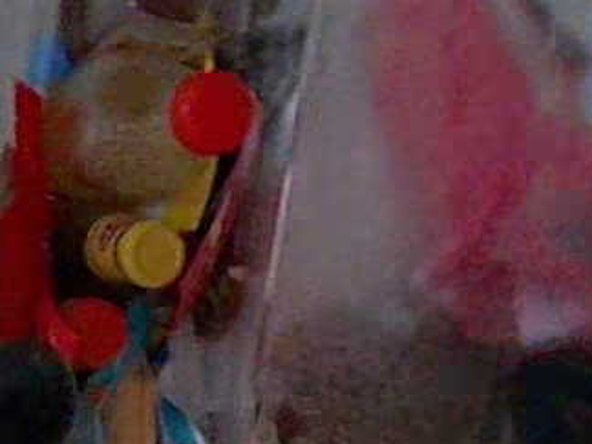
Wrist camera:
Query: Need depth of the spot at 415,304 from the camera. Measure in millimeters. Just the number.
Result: 109
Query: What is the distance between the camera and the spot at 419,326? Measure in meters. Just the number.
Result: 0.109
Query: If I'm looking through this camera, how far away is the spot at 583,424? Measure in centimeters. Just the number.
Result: 8.4
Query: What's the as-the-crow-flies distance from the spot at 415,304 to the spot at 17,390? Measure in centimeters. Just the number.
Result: 5.7
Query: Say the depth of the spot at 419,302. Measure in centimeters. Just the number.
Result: 10.9
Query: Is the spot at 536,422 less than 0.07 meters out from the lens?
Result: No
